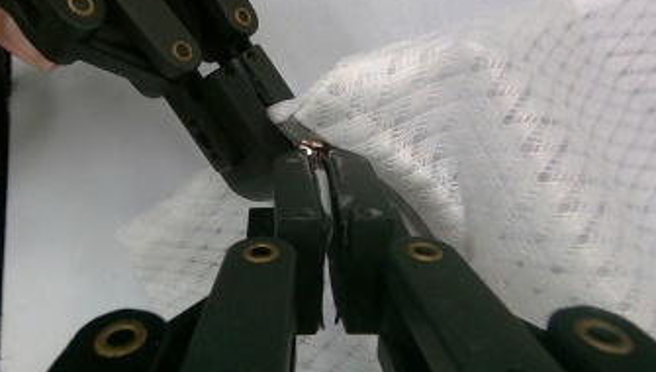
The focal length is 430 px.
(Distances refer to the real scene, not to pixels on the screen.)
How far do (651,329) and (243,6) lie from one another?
0.14m

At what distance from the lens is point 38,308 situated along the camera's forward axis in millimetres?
158

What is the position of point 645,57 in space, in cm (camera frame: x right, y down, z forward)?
(10.8, -4.4, 15.2)

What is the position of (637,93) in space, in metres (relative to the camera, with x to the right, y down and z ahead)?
(0.101, -0.031, 0.147)

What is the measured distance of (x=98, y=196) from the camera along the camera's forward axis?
0.18 metres

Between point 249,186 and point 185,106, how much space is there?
0.103 ft

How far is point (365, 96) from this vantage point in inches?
3.52

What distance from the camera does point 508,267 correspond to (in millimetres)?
129

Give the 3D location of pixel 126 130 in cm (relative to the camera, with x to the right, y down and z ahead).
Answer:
(-9.7, -2.7, 19.5)

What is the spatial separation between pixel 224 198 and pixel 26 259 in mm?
93

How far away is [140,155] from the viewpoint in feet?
0.61

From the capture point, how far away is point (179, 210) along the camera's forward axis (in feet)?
0.54

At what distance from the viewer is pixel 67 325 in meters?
0.15

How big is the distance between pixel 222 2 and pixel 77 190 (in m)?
0.12

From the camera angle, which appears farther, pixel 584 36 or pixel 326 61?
pixel 326 61

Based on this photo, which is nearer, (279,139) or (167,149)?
(279,139)

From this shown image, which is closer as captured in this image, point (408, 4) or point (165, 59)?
point (165, 59)

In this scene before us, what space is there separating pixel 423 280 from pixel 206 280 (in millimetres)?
103

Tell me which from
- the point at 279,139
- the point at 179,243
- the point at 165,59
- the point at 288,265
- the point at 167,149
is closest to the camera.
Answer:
the point at 288,265

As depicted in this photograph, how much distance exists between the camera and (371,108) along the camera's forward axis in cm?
9.1

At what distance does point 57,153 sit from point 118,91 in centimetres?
4.3

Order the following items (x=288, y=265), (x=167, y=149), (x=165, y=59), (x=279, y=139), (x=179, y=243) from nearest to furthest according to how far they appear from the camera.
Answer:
(x=288, y=265) < (x=165, y=59) < (x=279, y=139) < (x=179, y=243) < (x=167, y=149)

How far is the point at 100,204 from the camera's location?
17.7 cm
